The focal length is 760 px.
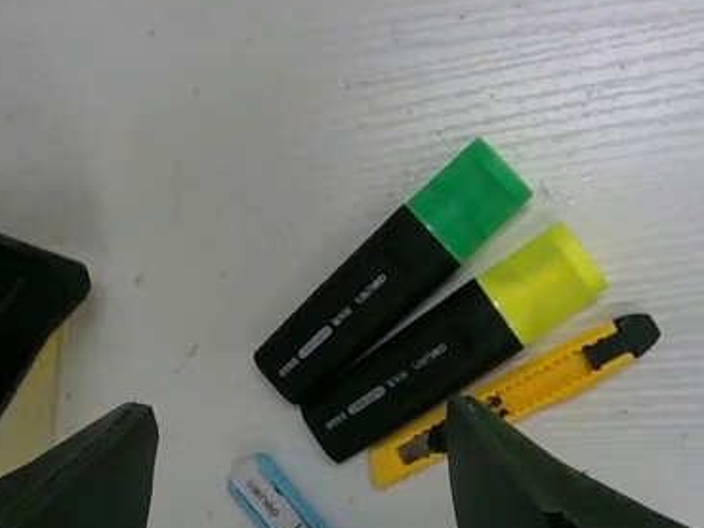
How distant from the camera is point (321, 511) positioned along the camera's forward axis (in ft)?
0.838

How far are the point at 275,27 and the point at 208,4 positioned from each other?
0.027 meters

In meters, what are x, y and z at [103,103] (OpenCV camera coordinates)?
(-0.092, -0.059, 0.280)

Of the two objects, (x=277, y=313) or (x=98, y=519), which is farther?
(x=277, y=313)

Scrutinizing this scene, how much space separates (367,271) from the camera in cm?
24.6

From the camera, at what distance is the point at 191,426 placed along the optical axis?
10.46 inches

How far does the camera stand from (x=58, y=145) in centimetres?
28.2

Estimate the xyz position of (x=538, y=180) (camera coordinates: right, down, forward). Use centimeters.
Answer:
(6.1, -2.7, 25.2)

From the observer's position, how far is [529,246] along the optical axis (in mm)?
240

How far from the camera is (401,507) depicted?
25.1 cm

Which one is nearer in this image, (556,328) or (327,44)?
(556,328)

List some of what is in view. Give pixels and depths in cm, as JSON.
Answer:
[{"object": "yellow cutter", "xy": [514, 399], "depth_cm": 24.3}, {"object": "yellow cap", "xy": [544, 284], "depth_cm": 23.5}, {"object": "green cap", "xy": [472, 197], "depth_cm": 24.0}]

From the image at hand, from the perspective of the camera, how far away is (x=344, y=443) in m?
0.246

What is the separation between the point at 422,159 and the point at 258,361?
0.088 meters

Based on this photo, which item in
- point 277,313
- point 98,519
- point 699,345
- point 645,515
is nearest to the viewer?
point 645,515

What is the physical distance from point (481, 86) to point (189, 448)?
16.1cm

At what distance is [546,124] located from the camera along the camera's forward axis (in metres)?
0.253

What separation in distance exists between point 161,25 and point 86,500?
8.46 inches
